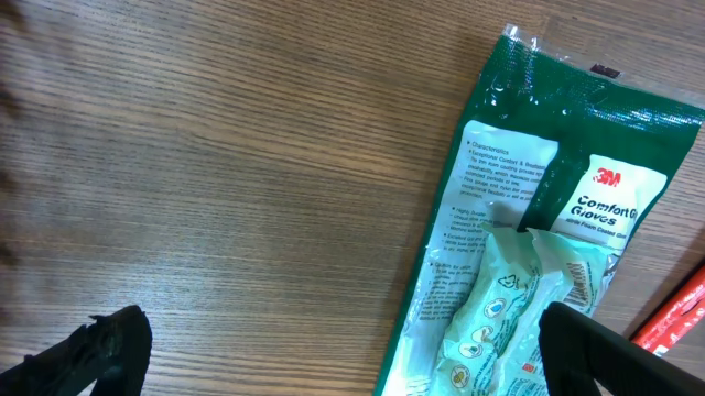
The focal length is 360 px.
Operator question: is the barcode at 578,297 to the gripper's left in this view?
no
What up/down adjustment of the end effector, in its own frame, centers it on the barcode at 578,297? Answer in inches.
down 2.2 inches
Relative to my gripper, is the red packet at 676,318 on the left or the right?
right
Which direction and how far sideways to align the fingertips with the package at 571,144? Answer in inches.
right 4.5 inches
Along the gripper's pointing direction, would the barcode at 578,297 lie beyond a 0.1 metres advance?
no
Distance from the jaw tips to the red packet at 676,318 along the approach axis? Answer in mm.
about 117 millimetres
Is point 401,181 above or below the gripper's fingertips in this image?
above
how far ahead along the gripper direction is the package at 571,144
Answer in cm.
about 10.8 centimetres
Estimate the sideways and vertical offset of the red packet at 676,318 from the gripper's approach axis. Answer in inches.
right 9.0 inches; down 4.5 inches
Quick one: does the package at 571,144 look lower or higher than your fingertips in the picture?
higher
